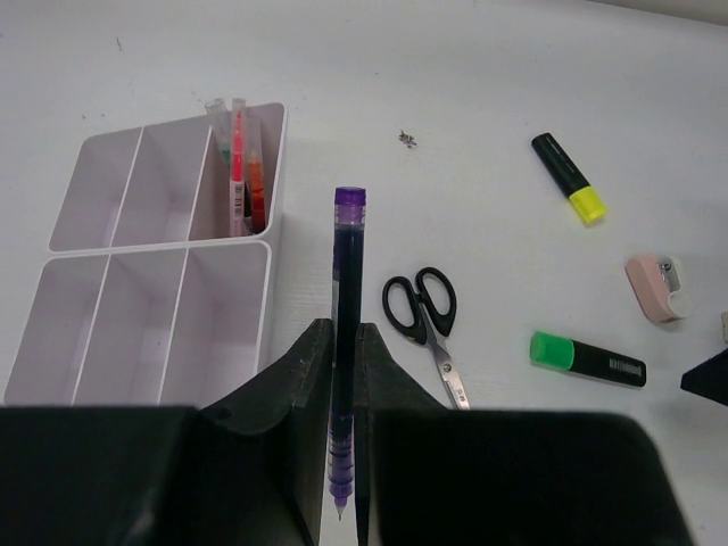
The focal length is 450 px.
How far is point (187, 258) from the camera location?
0.810 ft

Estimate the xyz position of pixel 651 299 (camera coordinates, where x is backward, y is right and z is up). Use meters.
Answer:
(-0.403, 0.267, -0.018)

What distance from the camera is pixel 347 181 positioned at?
0.414m

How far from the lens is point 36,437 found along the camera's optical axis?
0.033m

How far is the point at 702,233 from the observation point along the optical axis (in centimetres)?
46.1

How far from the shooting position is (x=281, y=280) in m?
0.371

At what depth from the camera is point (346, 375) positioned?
14.4cm

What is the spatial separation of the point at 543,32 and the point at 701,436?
1.526ft

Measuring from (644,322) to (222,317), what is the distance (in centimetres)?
37.9

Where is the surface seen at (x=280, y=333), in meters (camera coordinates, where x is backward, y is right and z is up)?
(-0.356, -0.063, -0.043)

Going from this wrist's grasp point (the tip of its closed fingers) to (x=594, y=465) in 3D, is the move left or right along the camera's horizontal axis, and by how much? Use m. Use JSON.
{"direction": "right", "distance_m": 0.022}

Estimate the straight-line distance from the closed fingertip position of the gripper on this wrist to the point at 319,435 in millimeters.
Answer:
42

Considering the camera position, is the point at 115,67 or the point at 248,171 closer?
the point at 248,171

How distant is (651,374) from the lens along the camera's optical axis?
394 mm

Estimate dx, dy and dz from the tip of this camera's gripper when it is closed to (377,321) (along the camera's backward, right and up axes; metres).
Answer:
(-0.223, 0.020, -0.017)

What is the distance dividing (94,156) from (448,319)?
0.301 metres

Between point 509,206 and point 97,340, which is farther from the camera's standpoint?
point 509,206

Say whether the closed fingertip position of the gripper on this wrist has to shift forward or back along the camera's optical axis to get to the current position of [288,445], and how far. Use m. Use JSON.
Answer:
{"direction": "back", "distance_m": 0.078}

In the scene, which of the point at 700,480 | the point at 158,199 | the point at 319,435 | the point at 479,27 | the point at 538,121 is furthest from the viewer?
the point at 479,27

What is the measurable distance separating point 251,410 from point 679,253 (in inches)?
20.03

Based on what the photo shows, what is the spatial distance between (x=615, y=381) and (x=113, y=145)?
17.38 inches

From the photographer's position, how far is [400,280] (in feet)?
1.248

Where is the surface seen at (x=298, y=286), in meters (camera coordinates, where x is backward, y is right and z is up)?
(-0.372, -0.051, -0.005)

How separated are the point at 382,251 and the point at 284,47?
0.248 meters

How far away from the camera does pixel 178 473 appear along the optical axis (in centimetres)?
3.7

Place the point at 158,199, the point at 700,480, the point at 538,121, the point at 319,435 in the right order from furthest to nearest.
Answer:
1. the point at 538,121
2. the point at 700,480
3. the point at 158,199
4. the point at 319,435

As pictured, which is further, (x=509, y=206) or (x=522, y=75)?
(x=522, y=75)
